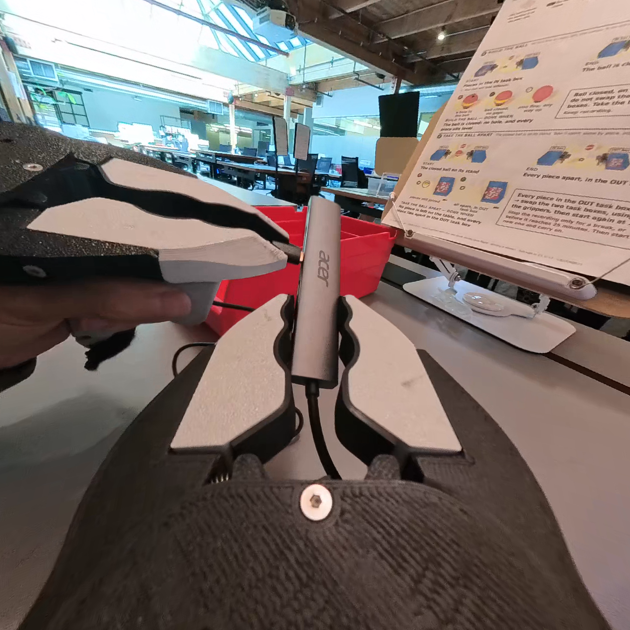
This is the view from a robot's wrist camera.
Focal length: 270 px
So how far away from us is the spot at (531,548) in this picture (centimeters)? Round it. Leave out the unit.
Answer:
5
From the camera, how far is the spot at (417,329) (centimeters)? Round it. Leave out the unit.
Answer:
36
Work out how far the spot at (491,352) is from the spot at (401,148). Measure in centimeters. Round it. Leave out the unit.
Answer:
188
